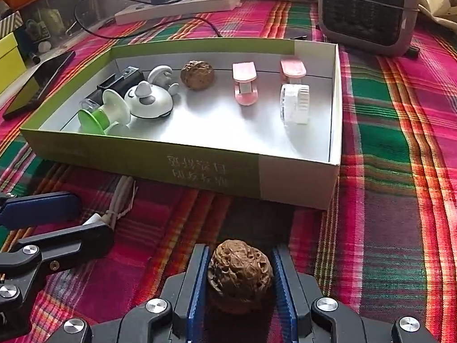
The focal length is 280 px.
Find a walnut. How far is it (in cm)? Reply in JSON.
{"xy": [240, 271], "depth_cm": 9.8}
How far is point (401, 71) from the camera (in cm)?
24.2
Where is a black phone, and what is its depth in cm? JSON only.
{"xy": [36, 89], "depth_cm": 29.7}
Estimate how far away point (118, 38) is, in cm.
37.7
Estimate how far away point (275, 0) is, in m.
0.458
